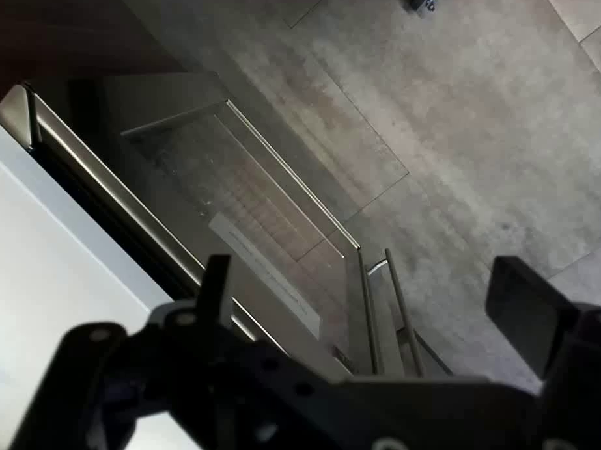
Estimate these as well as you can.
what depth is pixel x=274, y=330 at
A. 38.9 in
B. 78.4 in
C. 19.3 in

C. 19.3 in

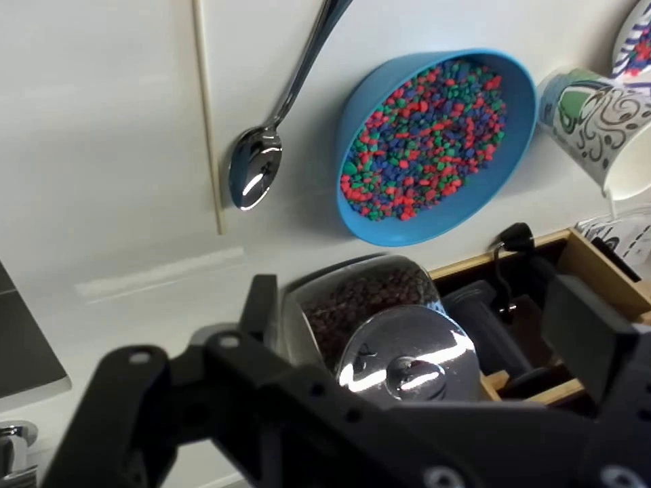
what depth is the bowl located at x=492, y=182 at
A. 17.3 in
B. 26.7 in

A. 17.3 in

